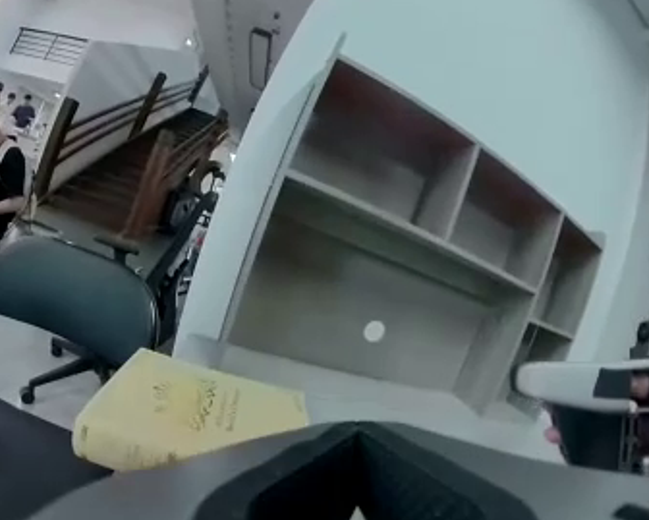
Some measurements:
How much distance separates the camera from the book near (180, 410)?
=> 0.249m
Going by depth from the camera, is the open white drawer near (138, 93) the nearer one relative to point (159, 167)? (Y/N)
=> not in this picture
